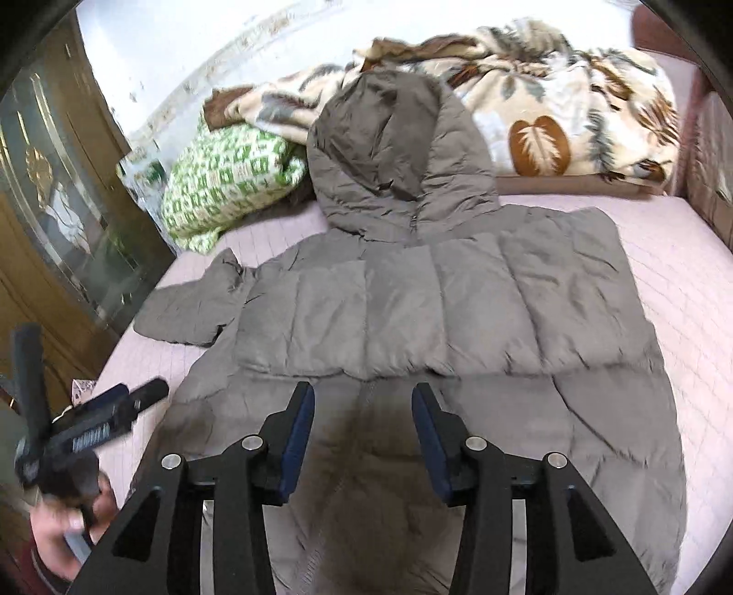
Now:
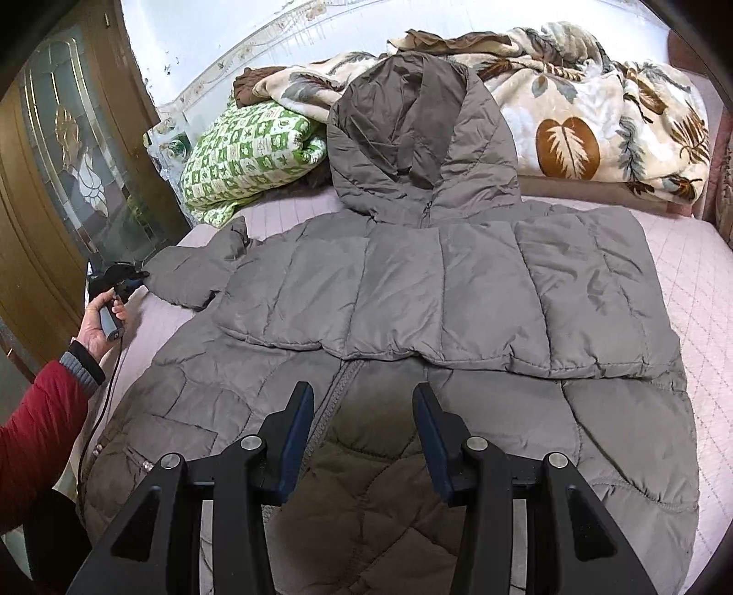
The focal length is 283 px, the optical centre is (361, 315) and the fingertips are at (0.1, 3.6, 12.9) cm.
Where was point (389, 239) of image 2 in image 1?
[386, 263]
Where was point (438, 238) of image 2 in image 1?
[430, 258]
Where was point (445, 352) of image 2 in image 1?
[453, 365]
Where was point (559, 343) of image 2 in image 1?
[548, 347]
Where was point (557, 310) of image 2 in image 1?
[543, 317]
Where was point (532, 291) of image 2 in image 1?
[520, 302]
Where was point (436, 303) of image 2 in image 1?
[439, 322]
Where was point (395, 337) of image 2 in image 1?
[408, 357]
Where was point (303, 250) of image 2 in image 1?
[306, 281]
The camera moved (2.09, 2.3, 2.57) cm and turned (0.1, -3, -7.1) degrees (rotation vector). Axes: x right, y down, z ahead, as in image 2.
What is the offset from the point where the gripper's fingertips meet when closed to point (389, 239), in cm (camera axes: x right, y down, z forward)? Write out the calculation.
Same point in image 1: (386, 263)
Lens distortion: small
With the camera's turn undone = (386, 263) rotated by (-0.1, 3, 7.1) degrees = (407, 268)
Disparity in y = 268 - 239 = 29 px
Pixels from centre = 268 - 315 = -47 px
Depth = (focal length × move down - pixels from centre × move ahead) / disparity = (283 × 2.3 - (-47) × 2.57) / 29 = (650.9 - (-120.79)) / 29 = 771.69 / 29 = 26.6 cm
Right of the camera ≈ 2.7 cm
Down from the camera ≈ -7.4 cm
From the fingertips = (right, down, depth) - fingertips = (2.7, -7.4, 26.6) - (0.1, 3.6, 12.9) = (2.6, -11.0, 13.7) cm
Is that point where the fingertips would close? no
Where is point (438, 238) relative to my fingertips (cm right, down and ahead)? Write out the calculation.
Same point in image 1: (430, 258)
Lens distortion: small
With the camera's turn undone = (430, 258) rotated by (-0.1, 3, 7.1) degrees = (452, 268)
Disparity in y = 268 - 238 = 30 px
Pixels from centre = 268 - 315 = -47 px
Depth = (focal length × move down - pixels from centre × move ahead) / disparity = (283 × 2.3 - (-47) × 2.57) / 30 = (650.9 - (-120.79)) / 30 = 771.69 / 30 = 25.7 cm
Right of the camera ≈ 7.3 cm
Down from the camera ≈ -7.4 cm
From the fingertips = (right, down, depth) - fingertips = (7.3, -7.4, 25.7) - (0.1, 3.6, 12.9) = (7.2, -11.0, 12.8) cm
Is that point where the fingertips would close? no
